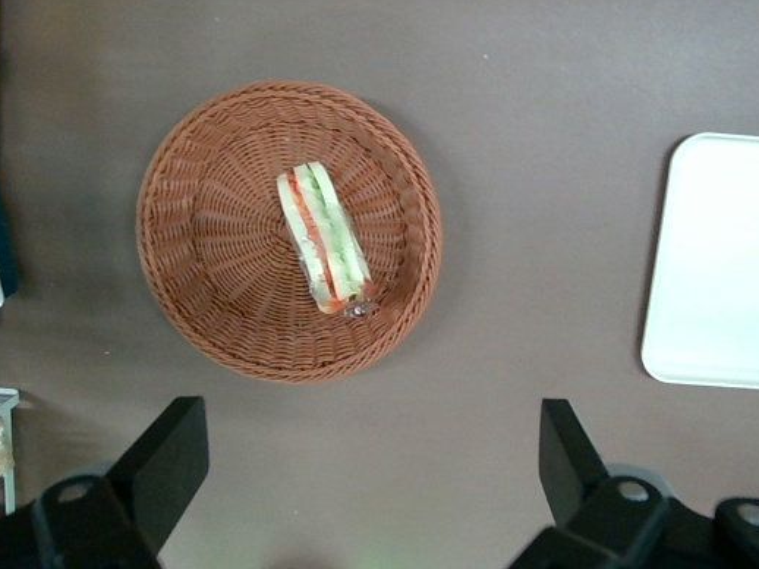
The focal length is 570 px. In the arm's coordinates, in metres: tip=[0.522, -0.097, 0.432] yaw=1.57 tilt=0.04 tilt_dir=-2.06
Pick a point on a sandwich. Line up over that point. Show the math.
Sandwich: pixel (323, 238)
Where the gripper would land: (417, 219)
Offset right in the picture ≈ -0.081 m
Offset up in the picture ≈ -0.009 m
Picture right, in the arm's axes = (cos(yaw), sin(yaw)) = (cos(1.57), sin(1.57)) = (0.001, 1.000)
Picture up, in the arm's axes = (-sin(yaw), cos(yaw)) = (-1.000, 0.001)
Move = offset right * picture right + offset up * picture up = -0.081 * (0.001, 1.000) + (-0.009) * (-1.000, 0.001) = (0.009, -0.081) m
Target = tip + move = (0.522, -0.097) + (0.009, -0.081) = (0.531, -0.178) m
Length of the move = sqrt(0.009^2 + (-0.081)^2) = 0.081 m
Lined up to begin with (within 0.02 m)? 0.081 >= 0.02, so no
